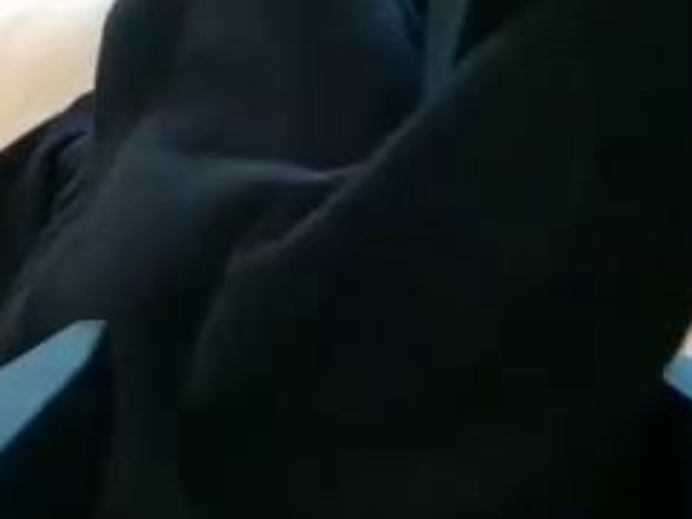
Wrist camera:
Depth of the surface at x=549, y=191 from the viewer? (in cm) Format: JSON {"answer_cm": 8.3}
Is the surface at x=566, y=275 nearer the camera than the surface at x=338, y=44, or is it the reverse? Format: JSON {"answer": "surface at x=566, y=275"}
Tell me how far into the scene the surface at x=661, y=108 sits, measured from the camera. (in cm) Format: JSON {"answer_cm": 8.0}
I want to know how far the surface at x=33, y=500 is from the camera. (in cm) Format: JSON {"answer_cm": 8.1}
For this image, determine the depth of the surface at x=347, y=373. (in cm) Format: JSON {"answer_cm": 9.2}
